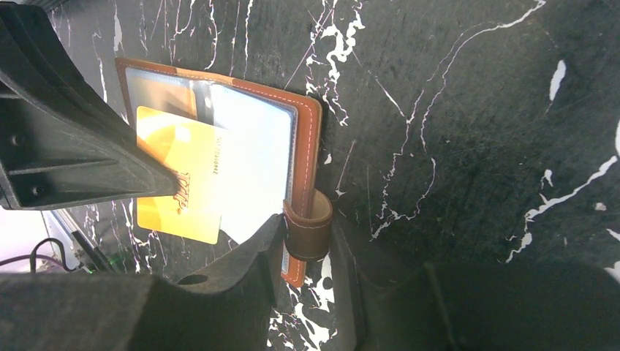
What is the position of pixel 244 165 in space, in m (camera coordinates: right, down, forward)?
(-0.034, -0.007, 0.161)

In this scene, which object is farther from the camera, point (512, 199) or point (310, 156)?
point (310, 156)

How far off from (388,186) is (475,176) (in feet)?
0.109

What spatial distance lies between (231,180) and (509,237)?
0.131 m

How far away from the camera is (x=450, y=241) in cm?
12.0

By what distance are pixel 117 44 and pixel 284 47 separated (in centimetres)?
16.8

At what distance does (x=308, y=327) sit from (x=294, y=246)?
0.282ft

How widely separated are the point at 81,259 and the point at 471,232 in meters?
0.627

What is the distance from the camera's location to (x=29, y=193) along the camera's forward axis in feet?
0.559

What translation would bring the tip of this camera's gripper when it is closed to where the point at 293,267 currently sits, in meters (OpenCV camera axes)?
(-0.001, 0.029, 0.020)

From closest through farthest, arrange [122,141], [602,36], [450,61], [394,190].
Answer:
[602,36], [450,61], [394,190], [122,141]

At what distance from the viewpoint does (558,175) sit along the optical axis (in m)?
0.093

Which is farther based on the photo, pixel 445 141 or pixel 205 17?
pixel 205 17

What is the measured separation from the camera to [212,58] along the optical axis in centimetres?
17.3

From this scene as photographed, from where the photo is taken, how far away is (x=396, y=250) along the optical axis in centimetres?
13.7

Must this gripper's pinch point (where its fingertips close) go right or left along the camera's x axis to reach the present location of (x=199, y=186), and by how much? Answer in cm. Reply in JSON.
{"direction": "left", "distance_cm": 5.9}

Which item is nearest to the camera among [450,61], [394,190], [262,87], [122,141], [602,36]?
[602,36]

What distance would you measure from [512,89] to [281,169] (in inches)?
3.65

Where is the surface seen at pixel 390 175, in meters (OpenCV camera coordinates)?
(0.032, -0.001, 0.127)

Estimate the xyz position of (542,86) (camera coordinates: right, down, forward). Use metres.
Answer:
(0.066, -0.026, 0.088)

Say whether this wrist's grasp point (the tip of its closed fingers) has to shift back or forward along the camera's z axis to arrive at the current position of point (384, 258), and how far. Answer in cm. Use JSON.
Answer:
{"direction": "back", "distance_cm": 6.2}

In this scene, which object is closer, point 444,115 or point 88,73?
point 444,115

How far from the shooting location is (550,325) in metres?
0.030

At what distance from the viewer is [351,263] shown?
3.31 inches

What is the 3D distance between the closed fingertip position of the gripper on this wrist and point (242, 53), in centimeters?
8.5

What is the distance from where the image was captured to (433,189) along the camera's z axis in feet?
0.387

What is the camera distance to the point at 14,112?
15.7 centimetres
